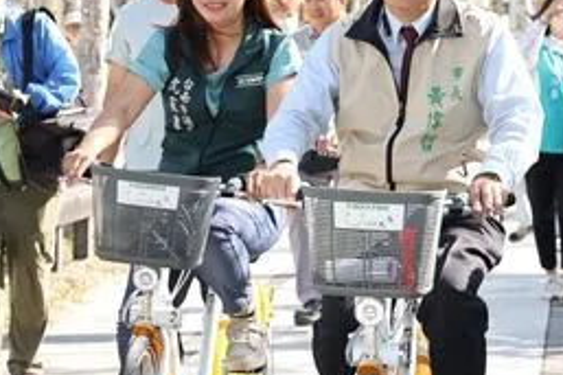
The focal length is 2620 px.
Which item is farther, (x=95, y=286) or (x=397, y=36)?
(x=95, y=286)

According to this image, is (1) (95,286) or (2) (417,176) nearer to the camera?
(2) (417,176)

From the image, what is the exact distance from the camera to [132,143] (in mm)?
11565

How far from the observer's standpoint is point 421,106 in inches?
312

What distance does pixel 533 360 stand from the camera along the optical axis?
43.7 feet

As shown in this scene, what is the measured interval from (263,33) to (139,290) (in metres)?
1.39

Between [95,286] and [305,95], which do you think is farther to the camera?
[95,286]

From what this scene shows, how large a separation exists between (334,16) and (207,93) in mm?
5200

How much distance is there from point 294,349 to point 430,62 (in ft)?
19.6

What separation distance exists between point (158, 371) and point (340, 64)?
111cm

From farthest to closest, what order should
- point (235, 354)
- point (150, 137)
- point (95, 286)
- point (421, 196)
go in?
point (95, 286), point (150, 137), point (235, 354), point (421, 196)

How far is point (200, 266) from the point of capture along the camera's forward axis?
28.5 ft

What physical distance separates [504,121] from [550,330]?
23.6 feet

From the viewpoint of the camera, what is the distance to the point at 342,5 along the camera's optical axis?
1434cm

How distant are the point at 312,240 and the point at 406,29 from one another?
1.18 meters

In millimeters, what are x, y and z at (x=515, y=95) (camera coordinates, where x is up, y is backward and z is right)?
(273, -7770, 695)

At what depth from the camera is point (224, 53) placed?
9.23 m

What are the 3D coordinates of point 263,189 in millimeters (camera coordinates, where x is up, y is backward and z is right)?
(-6, -7470, -50)

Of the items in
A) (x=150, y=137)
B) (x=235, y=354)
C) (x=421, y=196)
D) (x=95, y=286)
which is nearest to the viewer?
(x=421, y=196)

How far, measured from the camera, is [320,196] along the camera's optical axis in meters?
6.86

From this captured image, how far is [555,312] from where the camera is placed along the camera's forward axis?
15.7 meters

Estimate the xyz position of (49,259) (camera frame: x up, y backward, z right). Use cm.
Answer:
(-34, -1227, -108)

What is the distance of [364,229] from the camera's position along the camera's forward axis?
6876 millimetres
